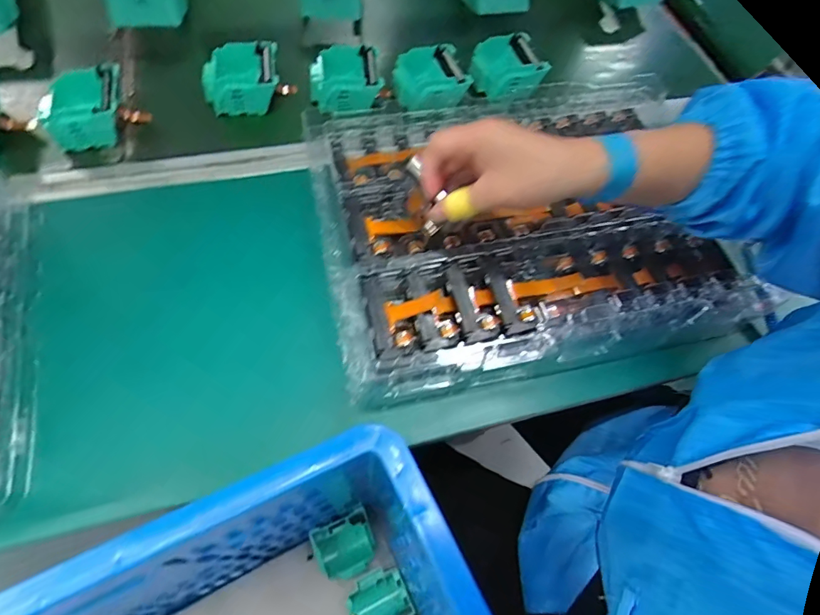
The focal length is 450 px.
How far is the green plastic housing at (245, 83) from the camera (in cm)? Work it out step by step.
Opposite edges: (201, 78), (279, 78)
Physical size ≈ 8.9 cm
Size in pixels = 279 − 201 = 78 px
Distance from the camera = focal length × physical size ÷ size in pixels = 450 × 8.9 ÷ 78 = 51.3 cm
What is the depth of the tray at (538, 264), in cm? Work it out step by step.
Opposite edges: (348, 380), (769, 294)
Physical size ≈ 40.9 cm
Size in pixels = √((769 − 348)² + (380 − 294)²) = 430 px
Distance from the camera = focal length × physical size ÷ size in pixels = 450 × 40.9 ÷ 430 = 42.8 cm
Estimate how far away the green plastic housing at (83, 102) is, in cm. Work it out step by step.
Opposite edges: (78, 68), (78, 152)
Physical size ≈ 8.7 cm
Size in pixels = 152 − 68 = 84 px
Distance from the camera = focal length × physical size ÷ size in pixels = 450 × 8.7 ÷ 84 = 46.6 cm
